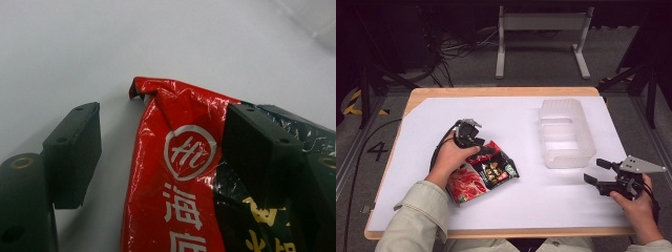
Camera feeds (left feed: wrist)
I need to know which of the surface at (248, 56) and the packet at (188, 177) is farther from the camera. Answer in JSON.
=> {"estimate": "surface at (248, 56)"}
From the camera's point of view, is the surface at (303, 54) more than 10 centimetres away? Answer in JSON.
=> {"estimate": true}
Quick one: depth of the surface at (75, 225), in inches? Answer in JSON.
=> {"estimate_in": 3.9}
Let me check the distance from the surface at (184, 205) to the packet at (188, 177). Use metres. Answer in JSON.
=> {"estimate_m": 0.013}
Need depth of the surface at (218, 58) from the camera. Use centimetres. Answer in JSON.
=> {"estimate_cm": 16.7}
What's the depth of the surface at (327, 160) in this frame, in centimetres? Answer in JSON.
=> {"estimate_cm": 7.3}
